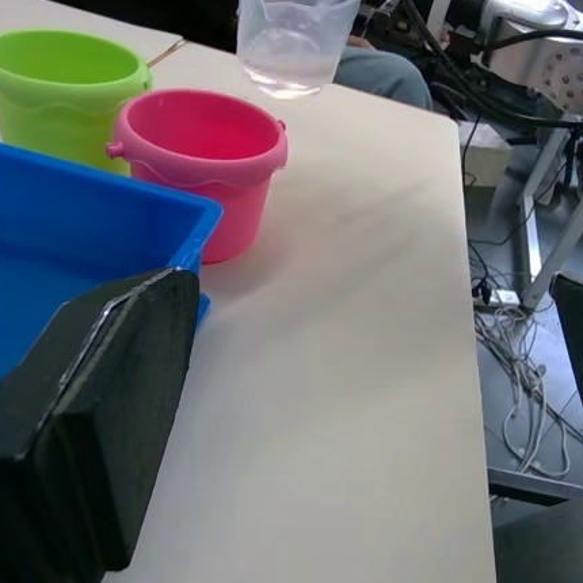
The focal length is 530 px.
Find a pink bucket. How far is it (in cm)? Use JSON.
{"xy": [205, 143], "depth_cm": 37.4}
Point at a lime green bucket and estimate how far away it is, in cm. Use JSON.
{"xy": [67, 111], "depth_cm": 33.5}
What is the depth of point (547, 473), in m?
1.098
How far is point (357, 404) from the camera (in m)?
0.292
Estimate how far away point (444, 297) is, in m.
0.386
